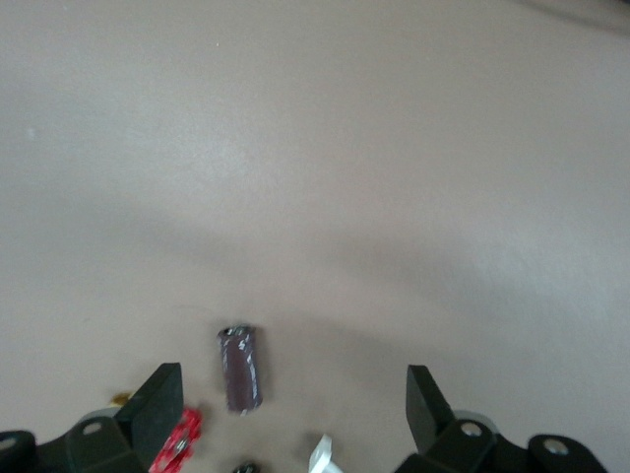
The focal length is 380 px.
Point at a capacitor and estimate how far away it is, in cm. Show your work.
Pixel: (240, 369)
Opposite edges: (236, 325), (244, 413)
Size in the image = √((244 − 236)² + (413 − 325)²) = 88 px
Actual size ≈ 6.7 cm
Depth = focal length × actual size / size in the image = 380 × 6.7 / 88 = 28.9 cm
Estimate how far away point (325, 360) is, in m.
0.316
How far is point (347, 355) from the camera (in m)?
0.315
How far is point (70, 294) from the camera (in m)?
0.315
